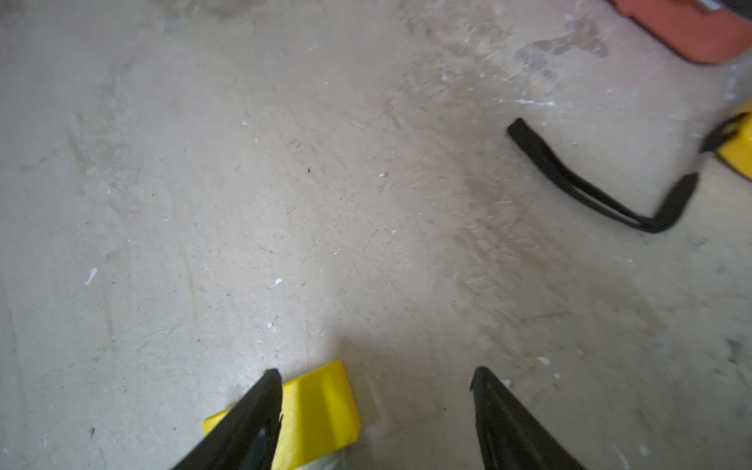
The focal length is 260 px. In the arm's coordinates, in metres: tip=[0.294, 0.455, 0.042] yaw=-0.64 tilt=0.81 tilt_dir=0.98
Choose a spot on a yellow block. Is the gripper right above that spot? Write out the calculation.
Yellow block: pixel (319, 412)
Going straight down, the gripper lands at: (376, 373)
Error right in the image ≈ -0.022 m
Error up in the image ≈ -0.011 m
Image right, in the arm's axes = (cos(yaw), sin(yaw)) = (cos(-0.64), sin(-0.64)) = (0.802, -0.597)
Image up, in the arm's axes = (-sin(yaw), cos(yaw)) = (0.597, 0.802)
Move = error right × image right + error up × image up = -0.022 × (0.802, -0.597) + (-0.011) × (0.597, 0.802) = (-0.024, 0.004) m
New position = tip + move = (0.294, 0.455) + (-0.024, 0.004) = (0.270, 0.459) m
Length of the move = √((-0.024)² + 0.004²) = 0.024 m
Lined up (within 0.02 m)? 0.024 ≥ 0.02, so no
